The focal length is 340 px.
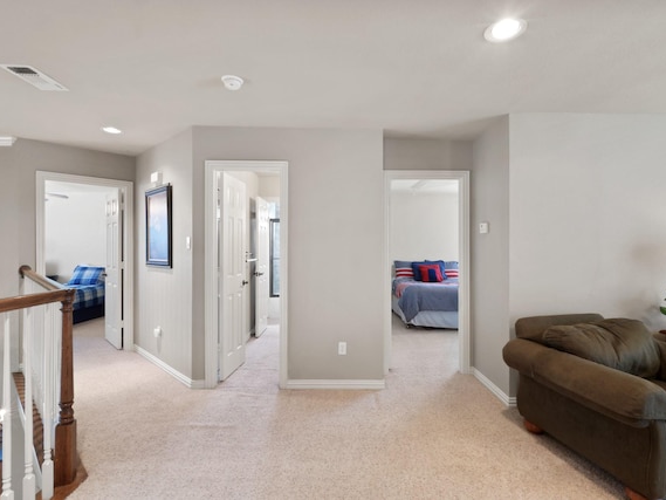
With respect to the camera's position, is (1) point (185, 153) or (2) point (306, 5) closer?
(2) point (306, 5)

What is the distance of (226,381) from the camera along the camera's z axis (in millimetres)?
3161

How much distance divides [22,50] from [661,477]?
3.86 m

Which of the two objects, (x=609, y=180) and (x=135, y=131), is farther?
(x=135, y=131)

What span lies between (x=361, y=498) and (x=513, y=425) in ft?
4.33

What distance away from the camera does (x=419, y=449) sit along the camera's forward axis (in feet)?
6.90

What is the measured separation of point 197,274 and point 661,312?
373cm

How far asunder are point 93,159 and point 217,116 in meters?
2.01

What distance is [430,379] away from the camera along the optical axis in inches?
124

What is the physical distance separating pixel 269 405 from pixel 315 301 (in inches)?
35.8

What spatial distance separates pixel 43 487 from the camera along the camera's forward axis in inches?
68.6

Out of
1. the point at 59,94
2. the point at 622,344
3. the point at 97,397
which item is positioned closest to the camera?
the point at 622,344

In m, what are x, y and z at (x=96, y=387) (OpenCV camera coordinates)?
(-2.12, 1.23, 3.07)

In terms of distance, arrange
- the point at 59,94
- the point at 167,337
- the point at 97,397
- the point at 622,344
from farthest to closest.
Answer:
the point at 167,337
the point at 97,397
the point at 59,94
the point at 622,344

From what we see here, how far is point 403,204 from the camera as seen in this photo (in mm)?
6869

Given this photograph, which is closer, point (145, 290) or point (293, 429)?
point (293, 429)

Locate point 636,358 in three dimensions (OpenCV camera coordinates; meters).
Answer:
(1.87, 0.67, 2.02)

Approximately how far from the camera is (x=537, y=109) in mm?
2555

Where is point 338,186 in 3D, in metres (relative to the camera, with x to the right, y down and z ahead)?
(0.06, -0.56, 2.98)

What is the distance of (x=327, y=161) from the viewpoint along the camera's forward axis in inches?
118

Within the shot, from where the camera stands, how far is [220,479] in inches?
73.6

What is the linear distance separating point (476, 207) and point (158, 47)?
9.19 ft

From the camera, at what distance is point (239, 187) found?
362 centimetres
